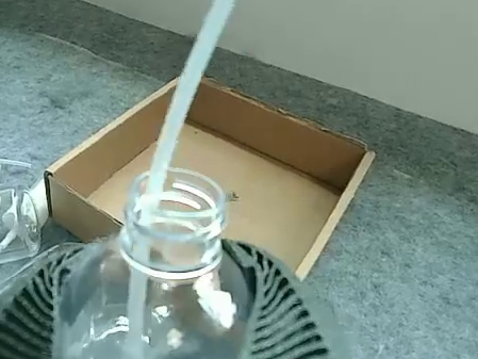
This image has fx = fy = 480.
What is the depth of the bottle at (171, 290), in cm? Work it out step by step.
Physical span ~ 4.0 cm
Edge pixels: (61, 290), (248, 290)
Span in pixels = 248 - 61 = 187 px
Depth = focal length * physical span / span in pixels = 480 * 4.0 / 187 = 10.3 cm
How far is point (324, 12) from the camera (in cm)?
43.5
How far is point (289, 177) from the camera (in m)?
0.358
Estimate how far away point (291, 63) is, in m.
0.477
